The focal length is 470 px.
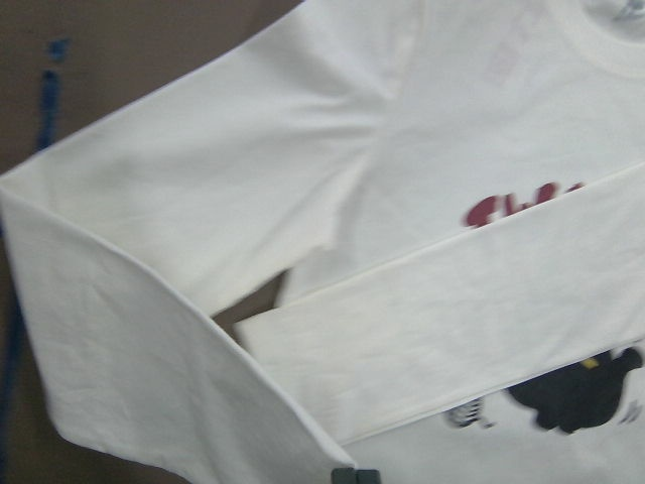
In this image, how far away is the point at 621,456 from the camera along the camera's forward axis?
1.313 ft

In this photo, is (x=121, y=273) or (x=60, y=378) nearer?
(x=121, y=273)

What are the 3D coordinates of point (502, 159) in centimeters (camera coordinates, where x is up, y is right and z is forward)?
(6.3, 13.2, 34.6)

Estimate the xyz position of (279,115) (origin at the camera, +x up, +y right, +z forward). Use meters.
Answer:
(0.084, -0.028, 0.305)

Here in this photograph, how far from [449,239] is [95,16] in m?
0.270

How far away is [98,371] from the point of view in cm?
26.5

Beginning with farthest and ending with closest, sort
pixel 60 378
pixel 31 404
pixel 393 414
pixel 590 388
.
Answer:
1. pixel 590 388
2. pixel 393 414
3. pixel 31 404
4. pixel 60 378

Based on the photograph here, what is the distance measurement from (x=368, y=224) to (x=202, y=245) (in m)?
0.113

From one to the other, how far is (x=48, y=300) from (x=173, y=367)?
0.090 meters

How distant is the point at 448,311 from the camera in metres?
0.348

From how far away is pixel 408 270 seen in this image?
0.337 metres

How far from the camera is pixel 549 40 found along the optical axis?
345 mm

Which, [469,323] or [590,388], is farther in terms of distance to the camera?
[590,388]

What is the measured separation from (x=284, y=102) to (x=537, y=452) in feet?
1.104

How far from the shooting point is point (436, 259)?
341 mm

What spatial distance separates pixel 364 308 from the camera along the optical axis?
0.332 meters

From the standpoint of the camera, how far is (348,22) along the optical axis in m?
0.309

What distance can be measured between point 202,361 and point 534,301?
0.267m

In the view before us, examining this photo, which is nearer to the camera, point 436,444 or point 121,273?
point 121,273

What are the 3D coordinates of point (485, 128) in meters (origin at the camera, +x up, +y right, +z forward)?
(0.084, 0.118, 0.340)

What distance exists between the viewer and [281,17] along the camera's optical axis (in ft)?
0.981

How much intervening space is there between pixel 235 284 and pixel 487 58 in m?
0.238

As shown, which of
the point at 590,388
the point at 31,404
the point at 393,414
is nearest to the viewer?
the point at 31,404
